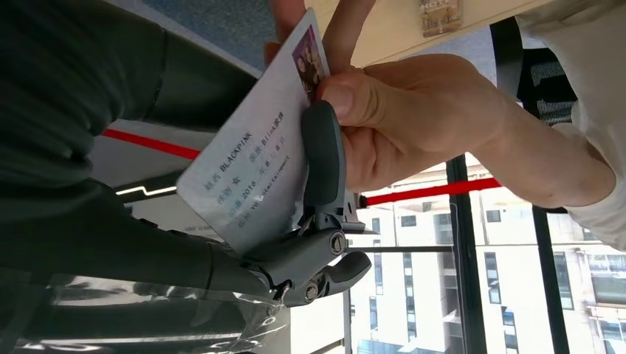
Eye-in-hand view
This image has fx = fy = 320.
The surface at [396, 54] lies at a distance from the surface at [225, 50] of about 1361 mm.
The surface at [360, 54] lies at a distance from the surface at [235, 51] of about 1337 mm.
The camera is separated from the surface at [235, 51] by 1683 mm.
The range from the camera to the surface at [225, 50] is 1664 mm.
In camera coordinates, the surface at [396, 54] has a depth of 537 mm.
